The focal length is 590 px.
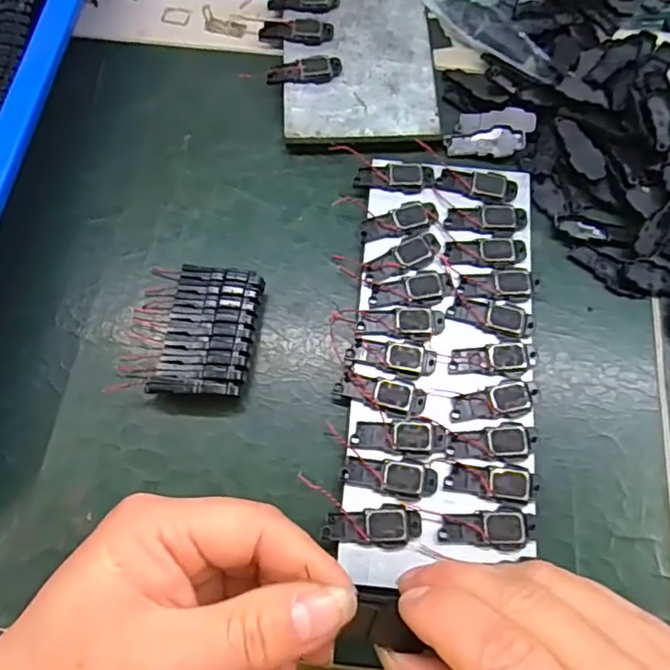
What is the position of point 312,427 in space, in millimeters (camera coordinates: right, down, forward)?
(-10, 41, 258)

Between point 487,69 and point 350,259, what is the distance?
0.449ft

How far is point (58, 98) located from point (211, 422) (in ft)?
0.650

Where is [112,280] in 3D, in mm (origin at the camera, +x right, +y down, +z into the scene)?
(-105, -26, 278)

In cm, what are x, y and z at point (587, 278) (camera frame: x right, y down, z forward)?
(12.2, -2.7, 28.3)

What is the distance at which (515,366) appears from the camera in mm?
258

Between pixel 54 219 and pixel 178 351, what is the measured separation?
3.96 inches

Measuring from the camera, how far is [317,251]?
288 mm

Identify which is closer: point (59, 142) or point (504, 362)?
point (504, 362)

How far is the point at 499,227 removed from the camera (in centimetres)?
28.1

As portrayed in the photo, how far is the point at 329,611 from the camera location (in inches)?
6.65

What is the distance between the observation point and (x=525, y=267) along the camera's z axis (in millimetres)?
278

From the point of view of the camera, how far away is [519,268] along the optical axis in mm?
276

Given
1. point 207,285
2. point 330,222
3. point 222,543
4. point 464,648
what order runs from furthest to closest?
point 330,222
point 207,285
point 222,543
point 464,648

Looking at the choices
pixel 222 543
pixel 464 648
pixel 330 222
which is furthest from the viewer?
pixel 330 222

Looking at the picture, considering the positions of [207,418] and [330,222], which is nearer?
[207,418]

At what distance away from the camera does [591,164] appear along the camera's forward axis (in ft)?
0.964

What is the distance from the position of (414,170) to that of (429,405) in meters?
0.117

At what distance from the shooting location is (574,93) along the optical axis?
302mm

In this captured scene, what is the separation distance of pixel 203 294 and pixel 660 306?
0.214m

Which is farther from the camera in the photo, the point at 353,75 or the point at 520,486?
the point at 353,75

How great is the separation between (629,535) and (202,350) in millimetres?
195

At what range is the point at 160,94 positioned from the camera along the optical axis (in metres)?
0.319
